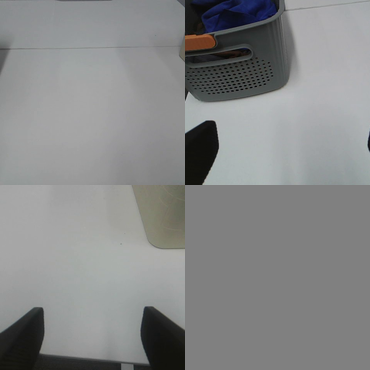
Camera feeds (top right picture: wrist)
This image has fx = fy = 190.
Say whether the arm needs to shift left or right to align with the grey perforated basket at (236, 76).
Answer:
left
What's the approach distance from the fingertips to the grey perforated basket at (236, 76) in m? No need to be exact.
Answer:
0.27
